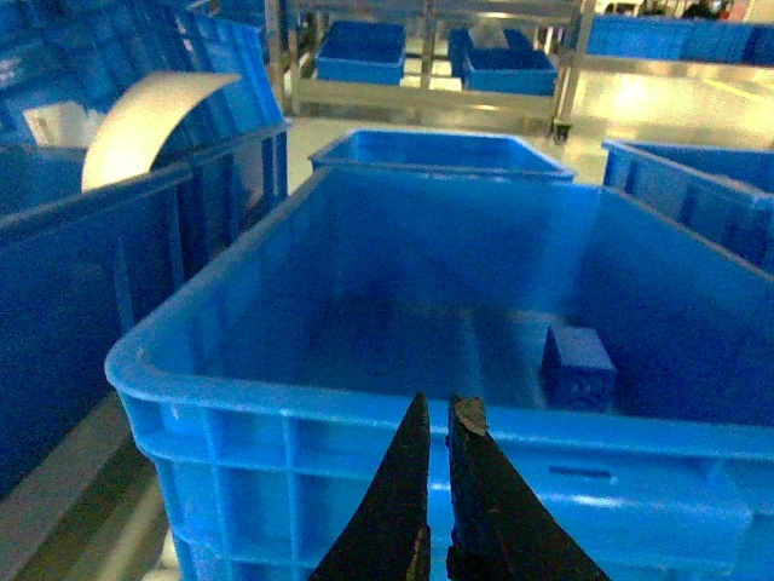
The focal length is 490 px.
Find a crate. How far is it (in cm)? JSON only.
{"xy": [442, 154], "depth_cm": 95.3}
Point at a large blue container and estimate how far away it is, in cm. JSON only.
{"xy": [716, 190], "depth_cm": 57.5}
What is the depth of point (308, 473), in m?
0.16
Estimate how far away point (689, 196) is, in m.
0.64
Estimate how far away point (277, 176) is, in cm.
91.8
